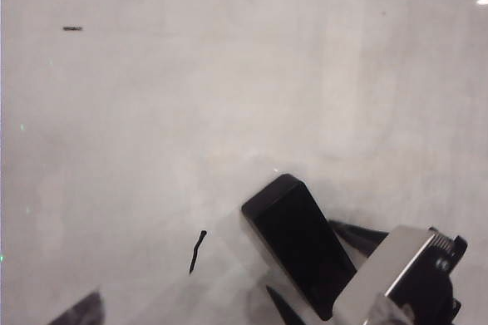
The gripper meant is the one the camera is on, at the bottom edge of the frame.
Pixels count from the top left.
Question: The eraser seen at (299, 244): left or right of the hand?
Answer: right

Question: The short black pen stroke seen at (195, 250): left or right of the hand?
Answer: left

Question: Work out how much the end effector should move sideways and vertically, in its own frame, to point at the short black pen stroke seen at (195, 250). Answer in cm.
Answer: 5.2 cm left and 12.6 cm down

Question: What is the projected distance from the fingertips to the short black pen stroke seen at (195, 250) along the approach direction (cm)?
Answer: 15.7 cm

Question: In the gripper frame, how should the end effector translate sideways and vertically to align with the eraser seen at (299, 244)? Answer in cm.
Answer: 2.9 cm right and 12.4 cm down

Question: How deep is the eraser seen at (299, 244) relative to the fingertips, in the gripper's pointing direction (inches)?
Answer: 6.4 in

